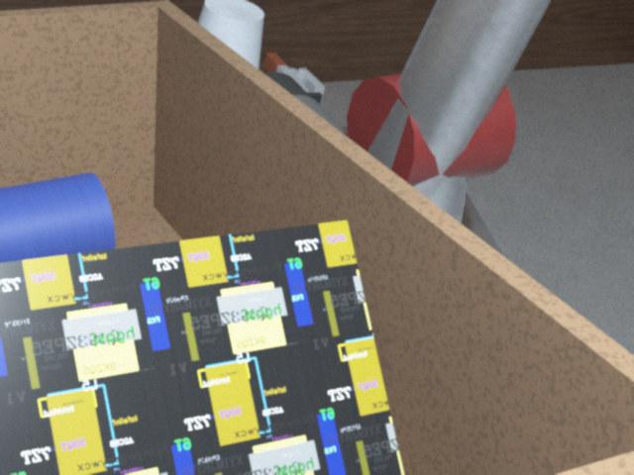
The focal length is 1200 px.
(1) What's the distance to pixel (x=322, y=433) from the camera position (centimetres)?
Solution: about 50.1cm
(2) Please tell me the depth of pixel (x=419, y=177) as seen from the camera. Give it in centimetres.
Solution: about 79.0cm
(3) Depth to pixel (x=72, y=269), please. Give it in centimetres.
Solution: about 47.1cm
